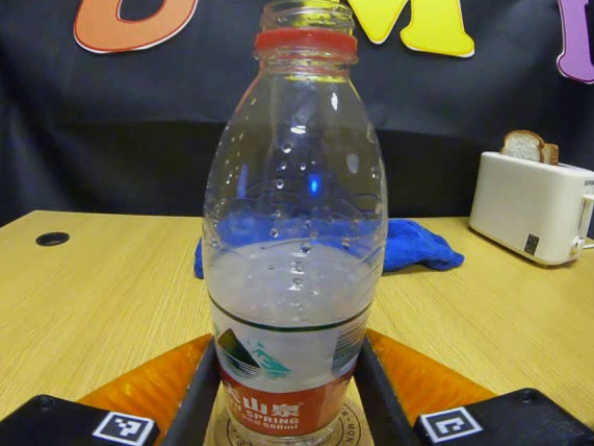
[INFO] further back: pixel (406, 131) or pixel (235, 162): pixel (406, 131)
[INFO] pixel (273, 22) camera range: 3.4 inches
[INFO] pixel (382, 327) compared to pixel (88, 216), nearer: pixel (382, 327)
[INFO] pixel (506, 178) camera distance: 16.2 inches
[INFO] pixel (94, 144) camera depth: 18.3 inches
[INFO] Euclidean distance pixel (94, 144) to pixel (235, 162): 20.0 inches
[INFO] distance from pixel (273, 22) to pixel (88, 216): 20.4 inches
